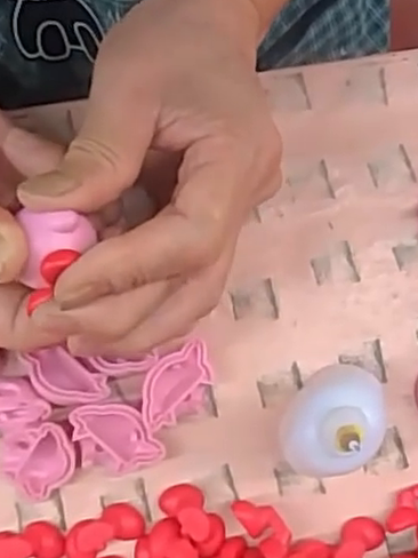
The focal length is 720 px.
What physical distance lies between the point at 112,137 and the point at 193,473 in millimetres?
142

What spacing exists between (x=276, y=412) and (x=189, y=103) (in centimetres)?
13.2

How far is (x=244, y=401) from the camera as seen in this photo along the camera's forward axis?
0.305 meters

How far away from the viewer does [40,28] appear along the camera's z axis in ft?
1.091

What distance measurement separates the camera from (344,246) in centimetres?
30.8

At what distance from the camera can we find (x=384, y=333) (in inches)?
11.92

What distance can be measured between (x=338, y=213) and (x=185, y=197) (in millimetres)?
100

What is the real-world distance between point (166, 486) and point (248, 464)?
0.034m

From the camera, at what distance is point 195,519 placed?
0.290 meters

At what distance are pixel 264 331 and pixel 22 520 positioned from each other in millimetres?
123

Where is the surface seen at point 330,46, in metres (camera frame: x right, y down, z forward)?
(0.075, -0.142, 0.432)

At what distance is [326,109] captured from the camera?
1.047 feet

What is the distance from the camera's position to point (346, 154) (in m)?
0.313

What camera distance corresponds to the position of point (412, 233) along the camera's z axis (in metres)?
0.307

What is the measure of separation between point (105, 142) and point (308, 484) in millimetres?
159

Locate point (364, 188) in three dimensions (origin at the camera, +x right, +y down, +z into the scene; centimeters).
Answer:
(6.9, -4.0, 31.1)

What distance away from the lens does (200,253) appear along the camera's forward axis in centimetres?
23.0

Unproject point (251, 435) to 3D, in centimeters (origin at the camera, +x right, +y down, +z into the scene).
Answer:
(1.9, 6.5, 30.3)
